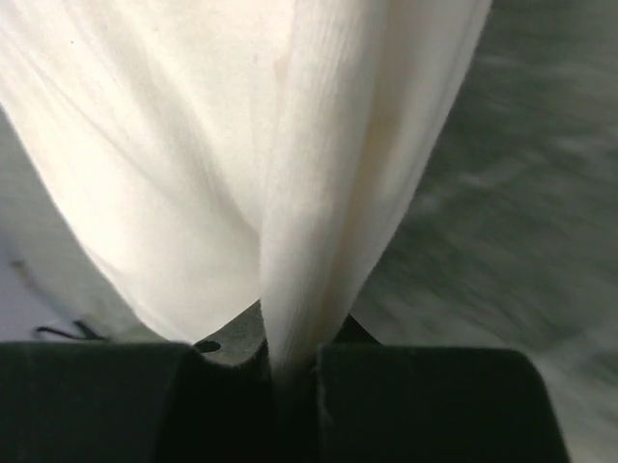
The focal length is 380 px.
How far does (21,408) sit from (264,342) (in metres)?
0.049

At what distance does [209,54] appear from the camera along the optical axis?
0.406 ft

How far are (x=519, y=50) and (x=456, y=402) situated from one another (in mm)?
78

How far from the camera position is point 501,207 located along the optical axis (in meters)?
0.100

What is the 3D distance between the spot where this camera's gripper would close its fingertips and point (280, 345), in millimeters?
71

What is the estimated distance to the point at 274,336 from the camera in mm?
83

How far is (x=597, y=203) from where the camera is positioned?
87mm

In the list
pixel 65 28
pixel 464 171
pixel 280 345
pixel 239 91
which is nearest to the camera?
pixel 280 345

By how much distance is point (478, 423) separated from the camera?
0.097 feet

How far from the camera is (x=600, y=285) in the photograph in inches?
3.79

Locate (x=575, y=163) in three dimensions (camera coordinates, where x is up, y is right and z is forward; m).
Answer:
(0.015, 0.058, 0.085)

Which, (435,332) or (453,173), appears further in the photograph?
(435,332)

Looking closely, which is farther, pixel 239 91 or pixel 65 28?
pixel 65 28

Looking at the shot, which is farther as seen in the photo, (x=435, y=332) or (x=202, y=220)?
(x=202, y=220)

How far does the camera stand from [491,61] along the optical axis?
8.3 centimetres

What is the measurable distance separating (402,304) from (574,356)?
5.5 cm

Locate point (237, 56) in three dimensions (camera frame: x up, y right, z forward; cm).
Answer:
(5.4, -2.5, 11.7)

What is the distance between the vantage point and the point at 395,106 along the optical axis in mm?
89

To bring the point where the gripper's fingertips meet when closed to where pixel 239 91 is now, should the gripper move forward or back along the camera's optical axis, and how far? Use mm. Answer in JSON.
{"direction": "back", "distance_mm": 25}

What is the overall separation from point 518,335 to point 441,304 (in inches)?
0.97

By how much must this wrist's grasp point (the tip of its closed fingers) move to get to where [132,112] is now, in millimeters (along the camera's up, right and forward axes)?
(70, -76, 17)

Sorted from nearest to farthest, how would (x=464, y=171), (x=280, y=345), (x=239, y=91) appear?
(x=280, y=345), (x=464, y=171), (x=239, y=91)

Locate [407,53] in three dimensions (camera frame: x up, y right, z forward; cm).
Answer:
(3.9, 2.0, 8.4)

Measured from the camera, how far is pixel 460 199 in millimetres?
105

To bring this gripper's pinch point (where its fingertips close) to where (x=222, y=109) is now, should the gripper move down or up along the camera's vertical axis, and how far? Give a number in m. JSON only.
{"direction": "up", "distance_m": 0.061}

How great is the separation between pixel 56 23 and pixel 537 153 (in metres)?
0.197

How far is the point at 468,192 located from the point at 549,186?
0.019 m
